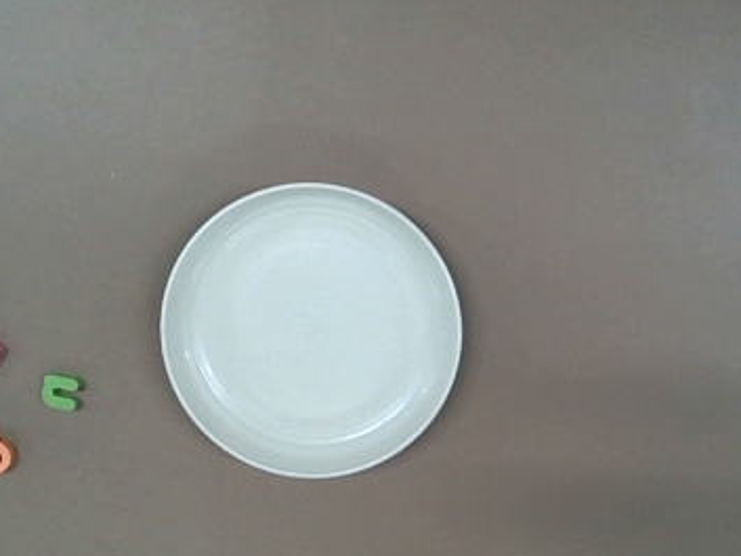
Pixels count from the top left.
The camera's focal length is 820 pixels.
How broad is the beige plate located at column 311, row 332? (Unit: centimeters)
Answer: 20.0cm
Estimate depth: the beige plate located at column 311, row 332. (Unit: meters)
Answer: Approximately 0.557m.
